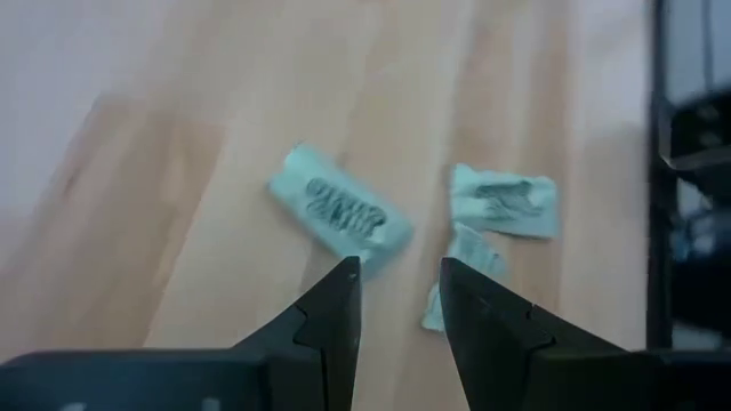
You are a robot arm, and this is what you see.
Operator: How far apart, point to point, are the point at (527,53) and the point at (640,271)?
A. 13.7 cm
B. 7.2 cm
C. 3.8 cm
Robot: A. 13.7 cm
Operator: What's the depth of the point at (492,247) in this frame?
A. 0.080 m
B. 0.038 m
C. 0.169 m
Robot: C. 0.169 m
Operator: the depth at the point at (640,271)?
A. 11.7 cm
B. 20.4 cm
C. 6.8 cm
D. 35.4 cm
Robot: B. 20.4 cm
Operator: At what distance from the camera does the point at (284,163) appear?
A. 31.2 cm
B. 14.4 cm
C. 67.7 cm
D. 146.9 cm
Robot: B. 14.4 cm
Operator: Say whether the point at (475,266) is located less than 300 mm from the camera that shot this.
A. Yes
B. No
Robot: A. Yes
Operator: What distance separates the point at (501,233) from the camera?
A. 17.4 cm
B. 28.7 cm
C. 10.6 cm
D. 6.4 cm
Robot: A. 17.4 cm
